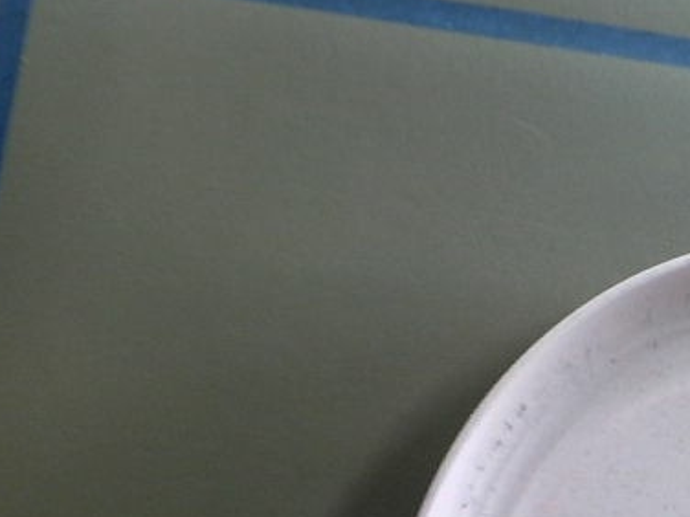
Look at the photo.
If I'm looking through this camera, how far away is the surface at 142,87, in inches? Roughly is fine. 10 inches
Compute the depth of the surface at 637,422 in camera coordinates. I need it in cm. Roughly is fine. 25 centimetres
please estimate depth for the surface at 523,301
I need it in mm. 253 millimetres
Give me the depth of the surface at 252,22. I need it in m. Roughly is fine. 0.25 metres
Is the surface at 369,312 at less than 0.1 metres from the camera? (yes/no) no
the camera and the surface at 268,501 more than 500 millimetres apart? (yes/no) no
